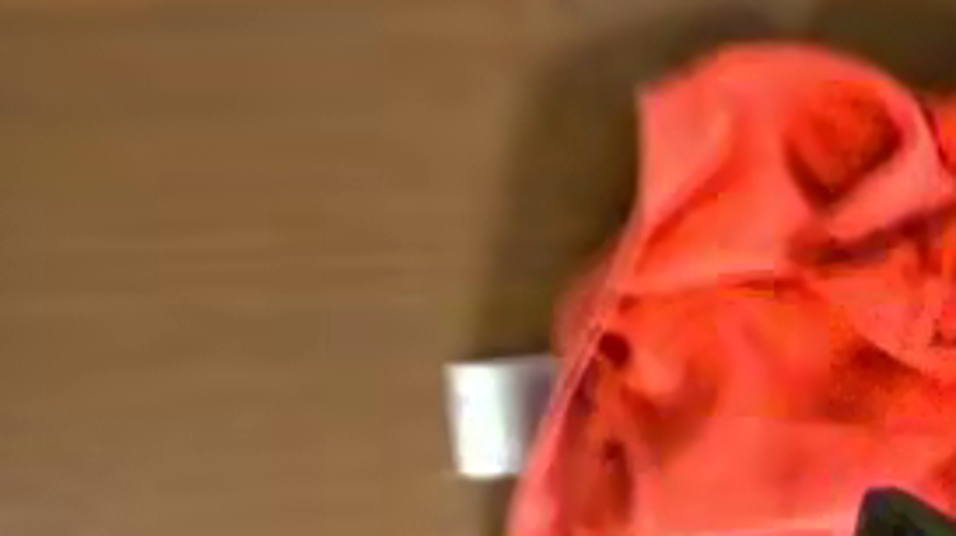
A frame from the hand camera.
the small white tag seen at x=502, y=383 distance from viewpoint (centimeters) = 35.1
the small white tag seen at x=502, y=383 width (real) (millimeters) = 28
